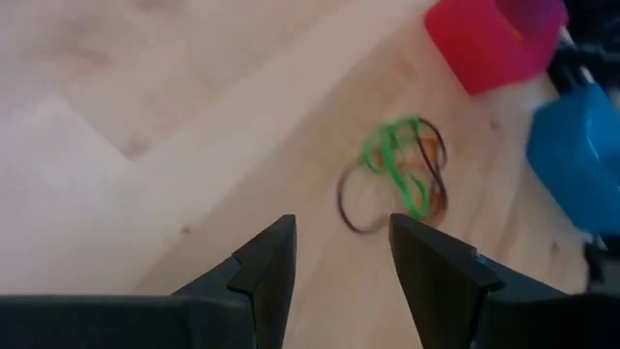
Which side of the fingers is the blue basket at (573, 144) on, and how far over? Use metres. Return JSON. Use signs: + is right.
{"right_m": 0.29}
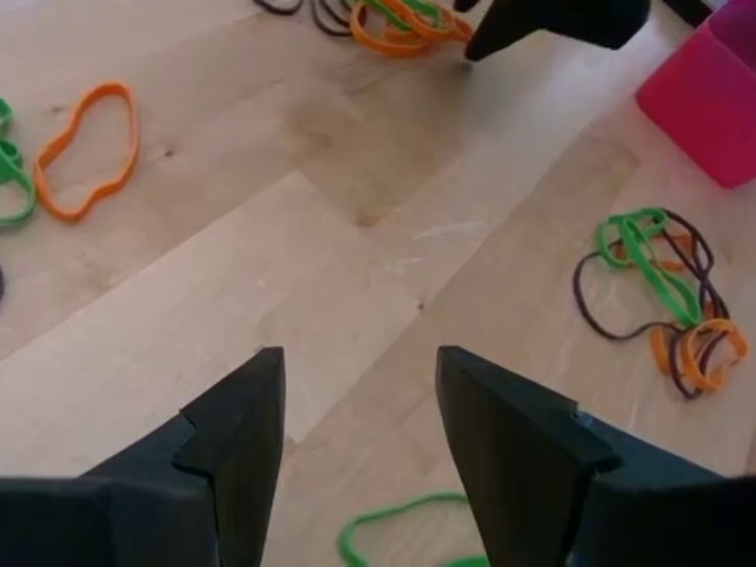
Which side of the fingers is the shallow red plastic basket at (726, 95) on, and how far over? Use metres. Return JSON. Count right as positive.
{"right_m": 0.29}
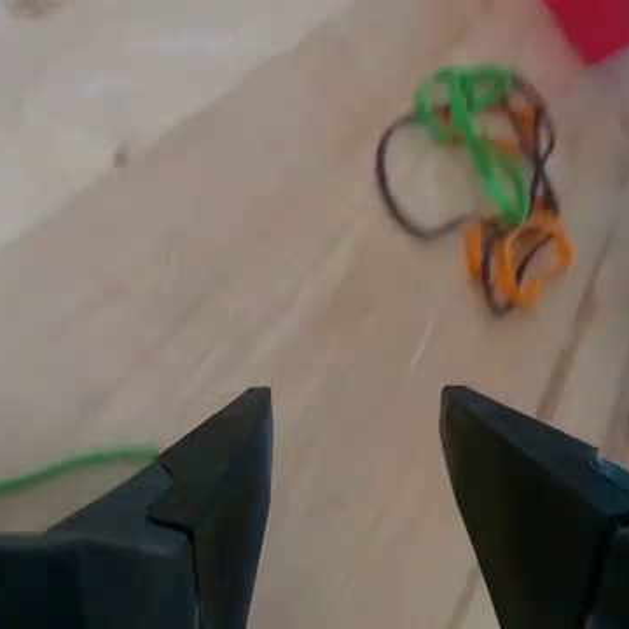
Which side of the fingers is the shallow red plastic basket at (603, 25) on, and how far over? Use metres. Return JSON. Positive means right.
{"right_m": 0.17}
